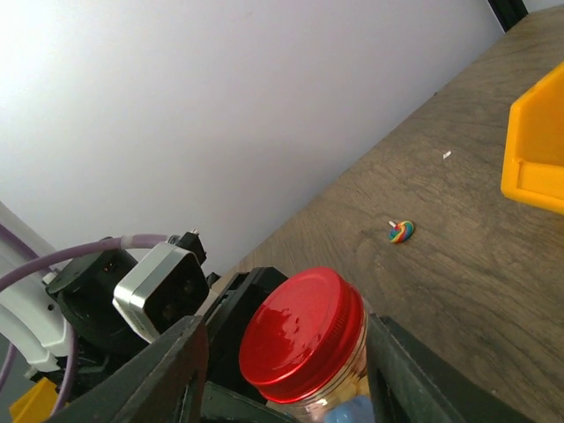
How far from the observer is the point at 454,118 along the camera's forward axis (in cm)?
46.2

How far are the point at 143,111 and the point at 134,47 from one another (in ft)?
0.339

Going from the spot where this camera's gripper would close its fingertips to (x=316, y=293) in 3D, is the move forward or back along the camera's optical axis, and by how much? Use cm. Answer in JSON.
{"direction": "forward", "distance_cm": 6.3}

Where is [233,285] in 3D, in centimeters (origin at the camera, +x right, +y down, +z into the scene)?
(-3.4, 5.3, 24.9)

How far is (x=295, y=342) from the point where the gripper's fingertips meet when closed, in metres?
0.050

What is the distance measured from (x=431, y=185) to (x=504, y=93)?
16.0 centimetres

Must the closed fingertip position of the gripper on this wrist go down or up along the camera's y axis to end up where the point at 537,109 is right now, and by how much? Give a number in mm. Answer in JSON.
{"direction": "up", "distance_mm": 106}

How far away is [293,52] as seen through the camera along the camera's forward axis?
593 mm

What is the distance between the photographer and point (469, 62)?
62.6 cm

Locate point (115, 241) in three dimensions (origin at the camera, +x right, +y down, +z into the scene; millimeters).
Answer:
(-124, 23, 259)

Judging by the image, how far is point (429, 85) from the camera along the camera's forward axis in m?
0.633

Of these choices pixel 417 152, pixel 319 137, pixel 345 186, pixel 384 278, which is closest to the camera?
pixel 384 278

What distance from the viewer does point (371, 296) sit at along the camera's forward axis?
1.057 feet

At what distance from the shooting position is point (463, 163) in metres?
0.373

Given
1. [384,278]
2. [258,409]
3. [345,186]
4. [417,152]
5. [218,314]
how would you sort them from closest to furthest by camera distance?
[258,409] → [218,314] → [384,278] → [417,152] → [345,186]

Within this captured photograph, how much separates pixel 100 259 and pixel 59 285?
0.035m

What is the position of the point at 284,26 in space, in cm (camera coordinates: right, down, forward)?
(0.7, -31.2, 57.8)

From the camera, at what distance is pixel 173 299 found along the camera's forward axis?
0.184 m

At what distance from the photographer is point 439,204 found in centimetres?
35.0

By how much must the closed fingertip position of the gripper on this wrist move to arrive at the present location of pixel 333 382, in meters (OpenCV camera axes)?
(0.019, 0.032, 0.037)

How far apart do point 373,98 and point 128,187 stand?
485 mm

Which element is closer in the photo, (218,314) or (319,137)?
(218,314)

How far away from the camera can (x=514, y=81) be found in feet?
1.386

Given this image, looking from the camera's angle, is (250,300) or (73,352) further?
(73,352)

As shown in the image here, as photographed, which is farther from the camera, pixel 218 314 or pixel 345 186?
pixel 345 186

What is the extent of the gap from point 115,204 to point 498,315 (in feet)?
2.067

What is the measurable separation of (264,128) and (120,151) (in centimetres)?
26.5
